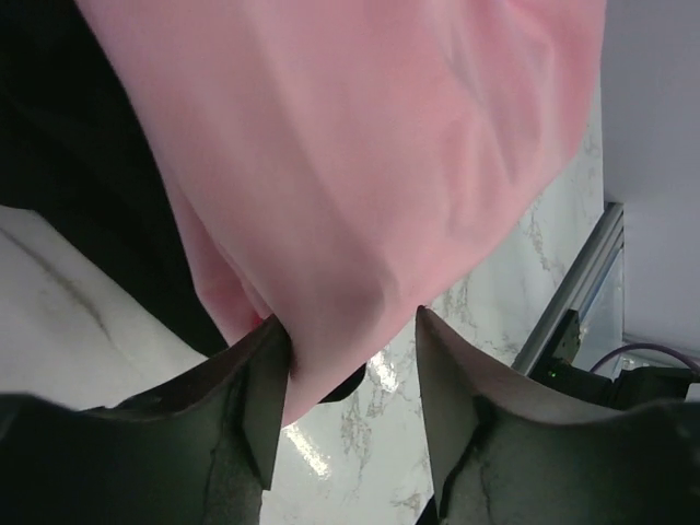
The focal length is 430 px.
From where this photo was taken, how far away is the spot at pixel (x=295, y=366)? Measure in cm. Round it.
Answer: ~15 cm.
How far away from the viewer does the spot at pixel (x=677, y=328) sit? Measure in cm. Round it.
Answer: ~69 cm.
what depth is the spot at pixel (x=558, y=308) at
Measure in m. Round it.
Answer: ~0.49 m.
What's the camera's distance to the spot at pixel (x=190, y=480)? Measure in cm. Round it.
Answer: ~6 cm.
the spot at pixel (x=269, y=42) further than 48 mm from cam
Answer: Yes.
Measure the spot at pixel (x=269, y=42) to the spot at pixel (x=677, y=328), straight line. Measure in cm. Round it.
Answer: ~81 cm.
